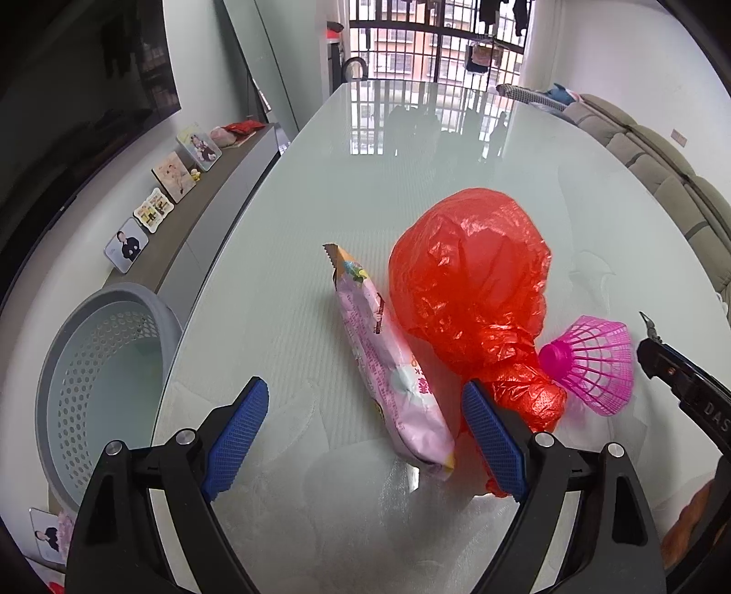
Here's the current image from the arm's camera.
Operator: How far off is the pink snack wrapper at (x=389, y=361) from whoever took this picture?
Robot: ~127 millimetres
Operator: Any idea how far the pink shuttlecock at (x=594, y=361) is from the surface at (x=374, y=442)?
Robot: ~127 millimetres
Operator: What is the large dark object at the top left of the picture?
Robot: It is a television mounted on the wall.
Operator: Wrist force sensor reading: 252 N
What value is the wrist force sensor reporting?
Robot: The wrist force sensor is reporting 252 N.
Operator: Depth to the pink shuttlecock at (x=594, y=361), please.
Robot: ~110 millimetres
Operator: Ranking the surface at (x=500, y=416) and the tied red plastic bag at (x=471, y=288) by distance from the camera, which comes out farther?
Robot: The tied red plastic bag at (x=471, y=288)
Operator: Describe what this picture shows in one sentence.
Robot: A gripper with blue pads reaches over a shiny pale table holding a pink snack packet, a tied red plastic bag and a pink shuttlecock, in a room with a television, a sofa and a barred window.
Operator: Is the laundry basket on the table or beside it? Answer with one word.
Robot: Beside
